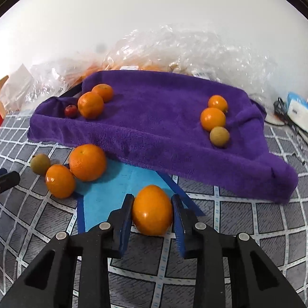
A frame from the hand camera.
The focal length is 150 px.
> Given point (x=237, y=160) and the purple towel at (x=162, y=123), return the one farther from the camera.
purple towel at (x=162, y=123)
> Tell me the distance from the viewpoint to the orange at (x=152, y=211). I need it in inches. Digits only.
4
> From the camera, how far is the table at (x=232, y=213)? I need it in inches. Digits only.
4
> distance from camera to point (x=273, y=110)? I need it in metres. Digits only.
0.25
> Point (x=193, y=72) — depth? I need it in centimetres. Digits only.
27
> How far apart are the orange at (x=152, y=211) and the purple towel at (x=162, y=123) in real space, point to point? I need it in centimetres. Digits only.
13
